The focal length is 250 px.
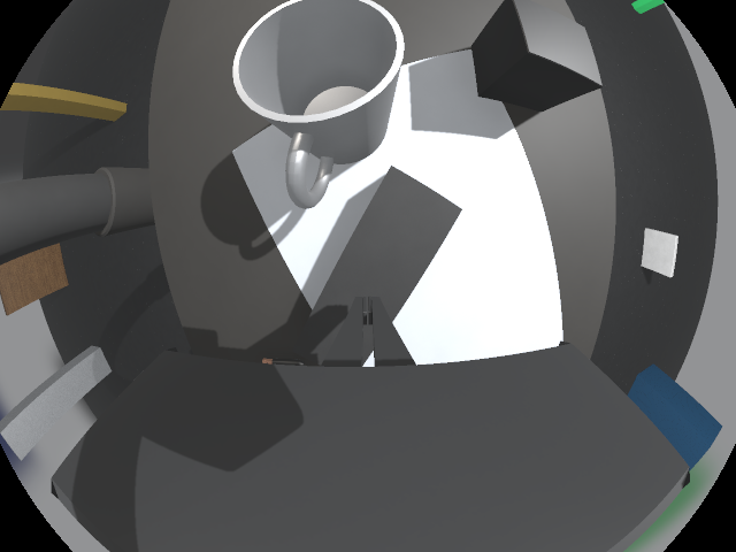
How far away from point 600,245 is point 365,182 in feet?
0.913

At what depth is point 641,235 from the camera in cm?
92.2

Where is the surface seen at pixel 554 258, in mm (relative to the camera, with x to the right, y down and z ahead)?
(193, -18, 210)

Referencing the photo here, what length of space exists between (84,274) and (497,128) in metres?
2.498

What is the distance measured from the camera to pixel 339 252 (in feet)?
0.696

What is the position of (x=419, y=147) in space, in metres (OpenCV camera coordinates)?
(0.042, -0.105, 0.186)

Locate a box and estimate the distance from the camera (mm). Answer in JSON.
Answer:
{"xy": [529, 66], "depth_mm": 99}

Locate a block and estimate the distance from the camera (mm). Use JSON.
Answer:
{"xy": [380, 259], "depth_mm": 170}

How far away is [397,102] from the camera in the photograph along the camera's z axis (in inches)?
6.86

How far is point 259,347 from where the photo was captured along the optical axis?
9.56 inches

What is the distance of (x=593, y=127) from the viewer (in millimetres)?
164

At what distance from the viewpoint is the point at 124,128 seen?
0.786 meters

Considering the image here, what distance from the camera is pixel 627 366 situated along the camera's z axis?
1.229 m

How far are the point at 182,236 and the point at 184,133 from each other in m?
0.107

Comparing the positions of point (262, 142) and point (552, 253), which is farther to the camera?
point (552, 253)

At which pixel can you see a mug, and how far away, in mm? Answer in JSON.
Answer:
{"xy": [320, 77], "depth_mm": 144}

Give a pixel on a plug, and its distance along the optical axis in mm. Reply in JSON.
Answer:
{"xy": [284, 361], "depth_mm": 239}

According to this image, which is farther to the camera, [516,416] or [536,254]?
[536,254]

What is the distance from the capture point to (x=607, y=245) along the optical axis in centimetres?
20.3

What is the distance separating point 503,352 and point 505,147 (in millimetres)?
209

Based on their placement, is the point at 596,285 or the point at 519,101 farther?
the point at 596,285
